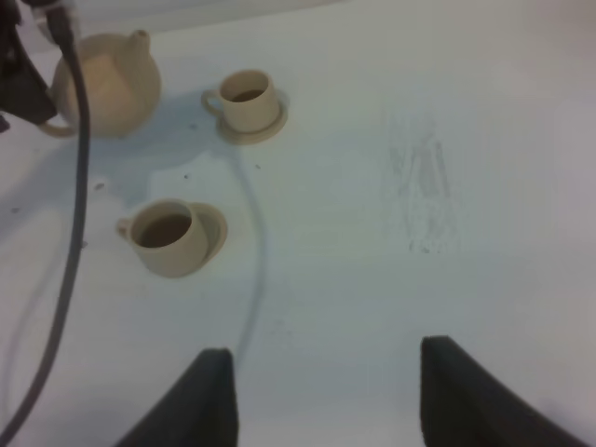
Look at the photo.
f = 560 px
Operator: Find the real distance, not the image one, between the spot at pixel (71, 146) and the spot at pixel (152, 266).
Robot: 8.3 inches.
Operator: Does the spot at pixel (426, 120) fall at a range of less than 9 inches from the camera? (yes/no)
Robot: No.
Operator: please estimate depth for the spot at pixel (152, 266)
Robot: 17.0 inches.
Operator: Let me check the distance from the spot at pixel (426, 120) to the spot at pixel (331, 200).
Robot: 4.8 inches.
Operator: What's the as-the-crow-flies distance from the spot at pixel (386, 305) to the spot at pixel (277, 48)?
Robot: 13.9 inches.
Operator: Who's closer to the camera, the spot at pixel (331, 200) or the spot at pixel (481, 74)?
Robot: The spot at pixel (331, 200).
